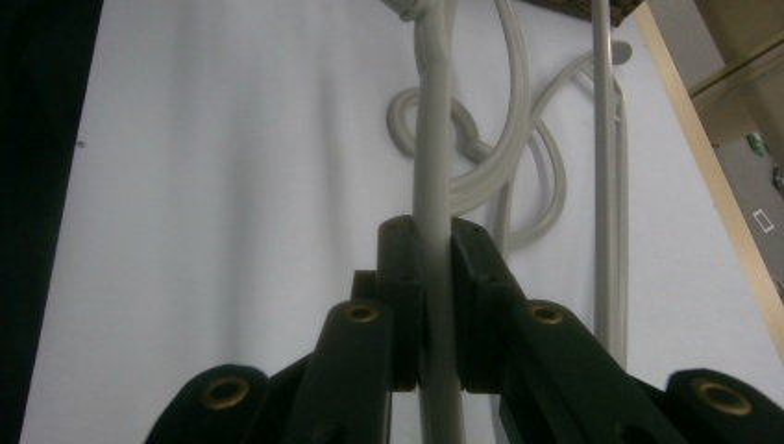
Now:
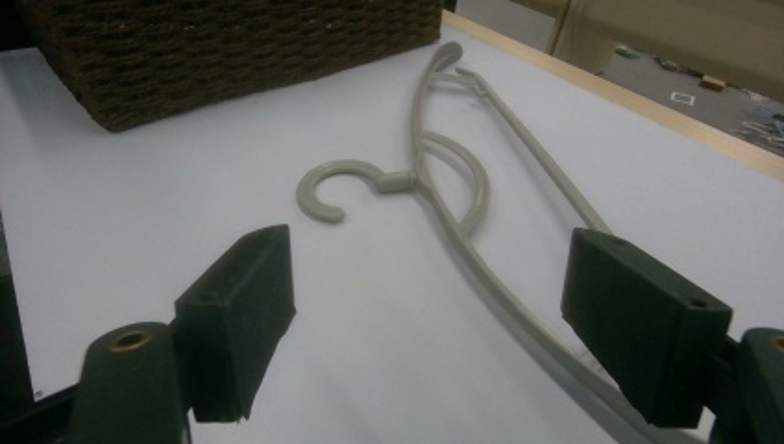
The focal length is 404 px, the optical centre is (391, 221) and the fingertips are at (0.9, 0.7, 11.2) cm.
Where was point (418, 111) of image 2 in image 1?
[548, 97]
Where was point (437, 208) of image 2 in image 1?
[502, 200]
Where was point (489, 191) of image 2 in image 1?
[554, 220]
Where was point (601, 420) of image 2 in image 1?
out of view
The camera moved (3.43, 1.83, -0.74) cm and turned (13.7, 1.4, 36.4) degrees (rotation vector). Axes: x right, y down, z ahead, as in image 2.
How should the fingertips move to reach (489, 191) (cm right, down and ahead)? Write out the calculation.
Same point in image 1: (554, 220)
Lens distortion: small
Corrected for the turn = (554, 220) rotated by (-13.7, -1.4, -36.4) degrees = (540, 217)
Shift in x = 540 - 489 = 51 px
Pixels from centre = 540 - 391 = 149 px
Depth = (focal length * move right - pixels from centre * move ahead) / shift = (404 * 3.43 - 149 * (-0.74)) / 51 = (1385.72 - (-110.26)) / 51 = 1495.98 / 51 = 29.3 cm
Right of the camera = (x - centre x) * depth / focal length = (489 - 391) * 29.3 / 404 = 7.1 cm
Down from the camera = (y - centre y) * depth / focal length = (191 - 221) * 29.3 / 404 = -2.2 cm
Offset = (right, down, depth) - fingertips = (7.1, -2.2, 29.3) - (0.9, 0.7, 11.2) = (6.2, -2.9, 18.1) cm
Would closing now pinch that exact spot? no
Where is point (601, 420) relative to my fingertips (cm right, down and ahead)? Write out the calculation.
Same point in image 1: out of view, so can't triangulate
Depth by eye ~ 18.8 cm
Right of the camera ~ 9.9 cm
Down from the camera ~ 9.4 cm
Offset = (right, down, depth) - fingertips = (9.9, 9.4, 18.8) - (0.9, 0.7, 11.2) = (9.0, 8.7, 7.6) cm
Would closing now pinch that exact spot? no
